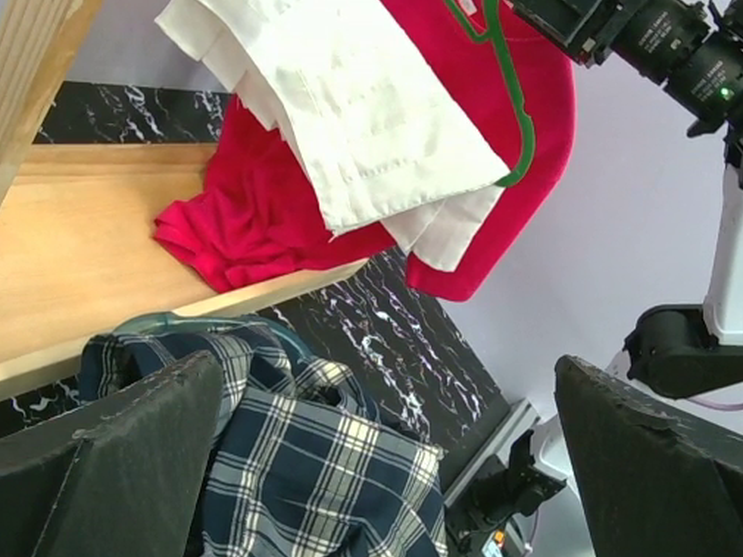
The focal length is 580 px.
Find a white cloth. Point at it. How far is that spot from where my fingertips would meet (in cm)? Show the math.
Where the fingertips would meet: pixel (390, 373), depth ≈ 14.9 cm
White cloth: pixel (283, 18), depth ≈ 55.5 cm
Forward = object depth − fingertip depth = 55.5 − 14.9 = 40.6 cm
Right of the fingertips ≈ -11.0 cm
Down from the fingertips ≈ -29.3 cm
Straight-line distance = √(forward² + right² + down²) = √(40.6² + (-11.0)² + (-29.3)²) = 51.3 cm
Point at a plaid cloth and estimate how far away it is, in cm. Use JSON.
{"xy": [322, 522], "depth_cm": 48.3}
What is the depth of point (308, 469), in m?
0.509
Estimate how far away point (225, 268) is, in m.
0.717
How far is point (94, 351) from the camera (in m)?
0.418
